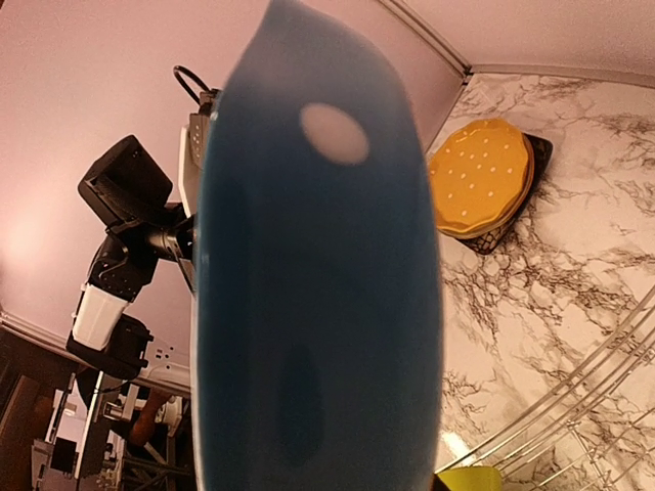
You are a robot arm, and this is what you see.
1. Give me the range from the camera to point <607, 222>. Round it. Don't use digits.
Thirty-two centimetres.
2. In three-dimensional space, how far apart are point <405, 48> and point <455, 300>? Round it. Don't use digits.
Fifty-four centimetres.
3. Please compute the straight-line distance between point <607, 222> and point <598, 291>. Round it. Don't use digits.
Eight centimetres.
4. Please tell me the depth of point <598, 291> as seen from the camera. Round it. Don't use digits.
Thirty centimetres.
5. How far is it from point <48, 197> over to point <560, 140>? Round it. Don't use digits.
Ninety-one centimetres.
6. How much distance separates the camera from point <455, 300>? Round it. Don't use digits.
Forty-eight centimetres.
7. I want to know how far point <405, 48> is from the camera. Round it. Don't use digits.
Sixty-seven centimetres.
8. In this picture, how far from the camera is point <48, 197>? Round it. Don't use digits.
Fifty-six centimetres.
